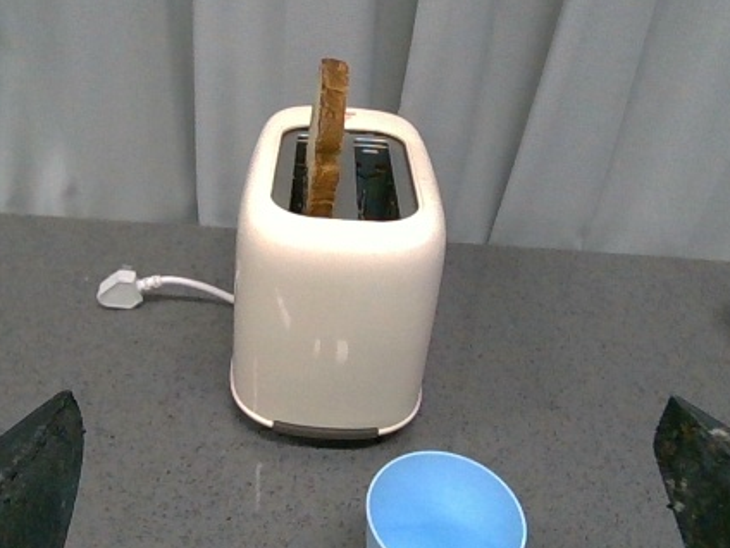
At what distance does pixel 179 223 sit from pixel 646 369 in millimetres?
463

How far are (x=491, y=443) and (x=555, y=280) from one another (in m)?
0.251

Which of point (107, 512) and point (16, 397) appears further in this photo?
point (16, 397)

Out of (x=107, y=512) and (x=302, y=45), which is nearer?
(x=107, y=512)

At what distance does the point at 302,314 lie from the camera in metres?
0.408

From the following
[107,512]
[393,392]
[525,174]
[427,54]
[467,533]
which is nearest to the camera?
[467,533]

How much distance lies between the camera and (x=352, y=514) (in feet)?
1.391

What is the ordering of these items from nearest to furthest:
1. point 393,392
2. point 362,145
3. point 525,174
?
point 393,392
point 362,145
point 525,174

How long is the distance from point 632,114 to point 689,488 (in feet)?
2.071

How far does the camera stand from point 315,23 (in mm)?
601

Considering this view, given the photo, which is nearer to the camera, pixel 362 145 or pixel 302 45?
pixel 362 145

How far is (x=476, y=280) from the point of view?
0.677m

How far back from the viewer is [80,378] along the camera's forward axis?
0.494m

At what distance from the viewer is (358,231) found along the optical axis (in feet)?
1.293

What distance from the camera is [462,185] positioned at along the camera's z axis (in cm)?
69.2

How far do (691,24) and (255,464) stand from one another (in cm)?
52.1

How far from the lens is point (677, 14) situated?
620mm

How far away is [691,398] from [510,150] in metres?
0.276

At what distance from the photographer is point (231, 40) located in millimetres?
609

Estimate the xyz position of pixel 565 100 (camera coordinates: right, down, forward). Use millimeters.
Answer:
(179, -155, 641)

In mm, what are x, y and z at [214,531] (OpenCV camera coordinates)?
(-90, 153, 398)

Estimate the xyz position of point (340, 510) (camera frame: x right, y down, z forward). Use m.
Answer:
(-0.016, 0.148, 0.425)

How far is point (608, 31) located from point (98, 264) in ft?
1.630
